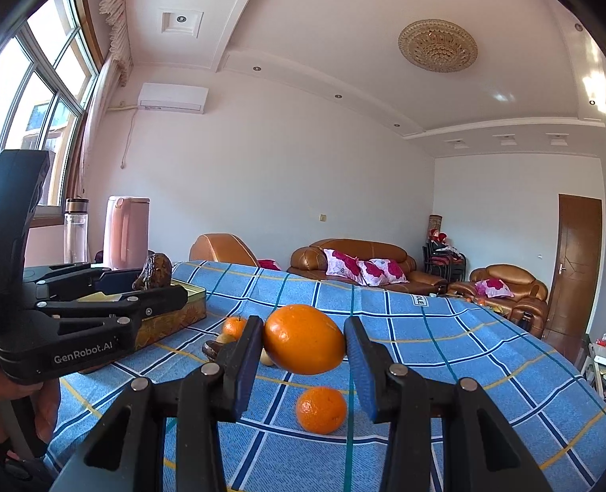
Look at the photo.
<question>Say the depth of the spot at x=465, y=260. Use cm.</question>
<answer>346.2</answer>
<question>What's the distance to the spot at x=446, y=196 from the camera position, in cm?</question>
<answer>397.7</answer>
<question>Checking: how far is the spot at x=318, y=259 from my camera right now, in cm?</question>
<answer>272.8</answer>
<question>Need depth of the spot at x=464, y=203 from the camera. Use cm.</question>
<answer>362.5</answer>
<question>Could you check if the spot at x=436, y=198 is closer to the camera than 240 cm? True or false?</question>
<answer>False.</answer>
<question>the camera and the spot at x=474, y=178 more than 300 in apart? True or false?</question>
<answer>False.</answer>
